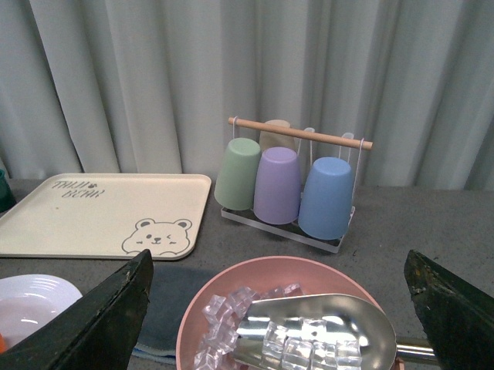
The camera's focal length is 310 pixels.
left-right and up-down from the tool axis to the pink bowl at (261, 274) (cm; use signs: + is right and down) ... [0.8, 19.9]
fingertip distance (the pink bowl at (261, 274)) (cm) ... 27.4
